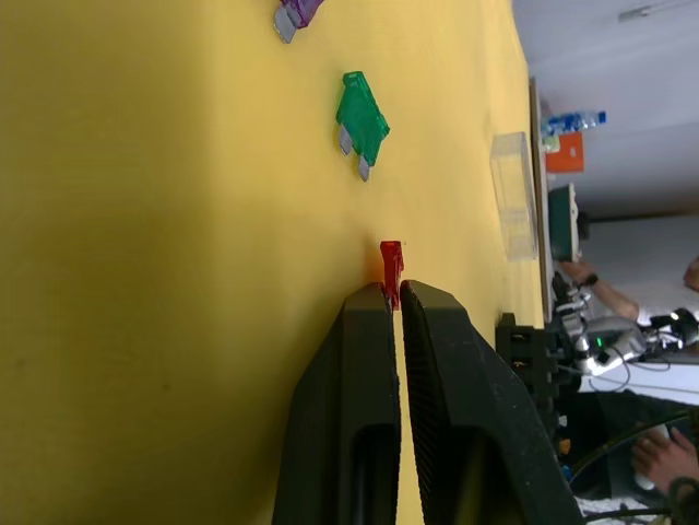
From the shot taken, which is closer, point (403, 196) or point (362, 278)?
point (362, 278)

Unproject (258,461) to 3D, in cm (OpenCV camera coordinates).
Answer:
(-1.5, 3.1, 6.8)

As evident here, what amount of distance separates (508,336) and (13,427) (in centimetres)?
26.2

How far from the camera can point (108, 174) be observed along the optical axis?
0.049 m

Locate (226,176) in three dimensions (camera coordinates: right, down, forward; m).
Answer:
(-0.019, -0.013, 0.066)

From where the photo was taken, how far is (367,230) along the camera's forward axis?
11.0 cm

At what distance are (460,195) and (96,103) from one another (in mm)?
177

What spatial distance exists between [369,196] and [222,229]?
0.056m

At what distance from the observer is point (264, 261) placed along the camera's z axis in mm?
72

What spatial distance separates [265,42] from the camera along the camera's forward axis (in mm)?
77

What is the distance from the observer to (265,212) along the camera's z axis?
0.240 feet

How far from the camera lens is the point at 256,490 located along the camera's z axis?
67 millimetres

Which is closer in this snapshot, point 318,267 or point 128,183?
point 128,183

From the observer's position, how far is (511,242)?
0.328 meters

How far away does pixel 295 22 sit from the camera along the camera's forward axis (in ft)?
0.274

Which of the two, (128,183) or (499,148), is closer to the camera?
(128,183)

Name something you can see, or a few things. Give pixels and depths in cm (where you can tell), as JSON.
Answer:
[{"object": "red fuse", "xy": [392, 261], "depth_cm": 10.8}, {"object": "clear cover", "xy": [513, 194]}]

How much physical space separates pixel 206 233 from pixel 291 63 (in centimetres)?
4.3
